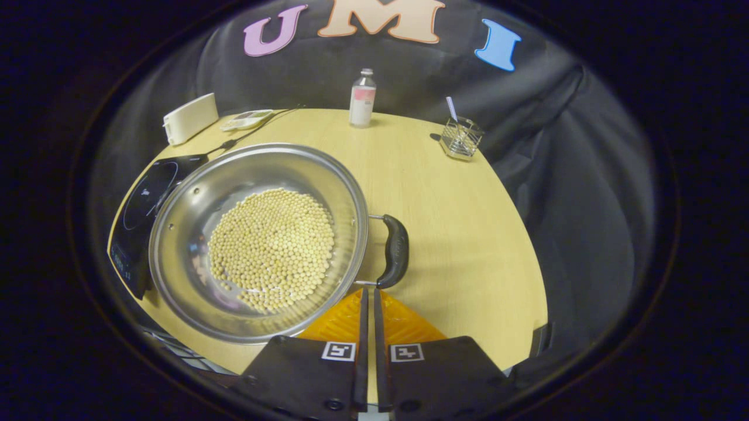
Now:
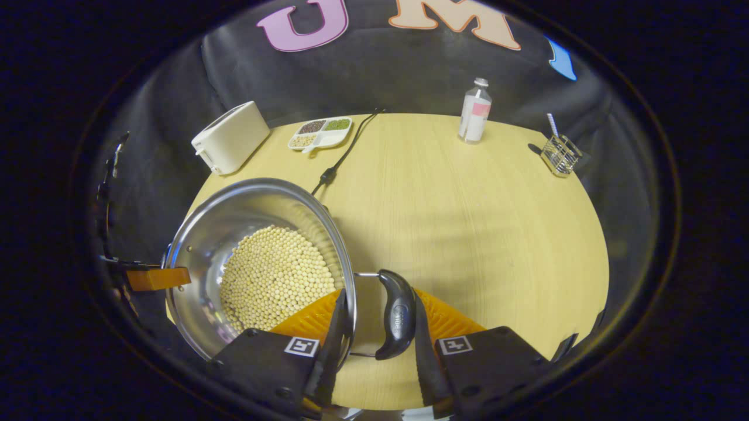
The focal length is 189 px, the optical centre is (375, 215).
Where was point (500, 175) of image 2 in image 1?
[365, 149]
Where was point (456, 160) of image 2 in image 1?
[329, 138]
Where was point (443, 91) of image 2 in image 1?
hidden
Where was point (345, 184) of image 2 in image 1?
hidden
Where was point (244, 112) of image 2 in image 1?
[203, 100]
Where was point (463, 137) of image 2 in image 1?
[350, 121]
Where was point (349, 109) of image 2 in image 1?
[280, 105]
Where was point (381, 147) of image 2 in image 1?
[277, 130]
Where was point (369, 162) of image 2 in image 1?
[260, 139]
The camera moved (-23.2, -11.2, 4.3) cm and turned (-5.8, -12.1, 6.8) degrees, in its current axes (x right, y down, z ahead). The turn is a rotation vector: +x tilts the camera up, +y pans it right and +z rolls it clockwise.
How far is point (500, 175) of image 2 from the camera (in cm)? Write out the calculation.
Match in image 1: (365, 149)
Lens distortion: too large to triangulate
Estimated depth ~ 33.8 cm
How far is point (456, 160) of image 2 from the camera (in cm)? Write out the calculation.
Match in image 1: (329, 138)
Lens distortion: too large to triangulate
Estimated depth ~ 37.2 cm
